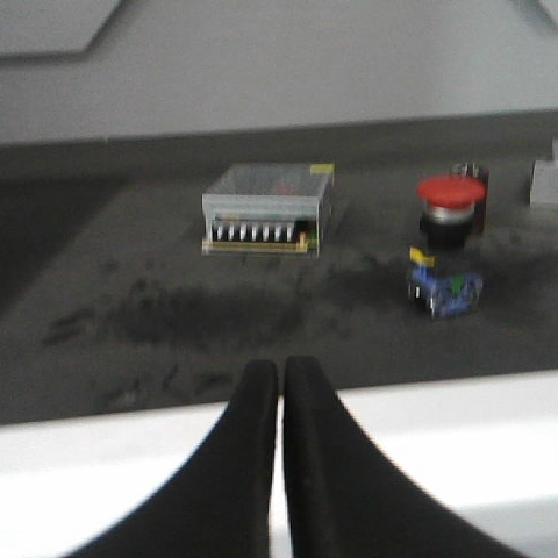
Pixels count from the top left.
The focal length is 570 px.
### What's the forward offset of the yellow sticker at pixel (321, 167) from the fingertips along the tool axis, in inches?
Estimated 17.0 in.

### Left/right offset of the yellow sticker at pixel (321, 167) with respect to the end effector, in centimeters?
From here, 4.4 cm right.

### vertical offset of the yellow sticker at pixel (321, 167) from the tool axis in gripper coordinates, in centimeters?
Move the gripper 5.2 cm down.

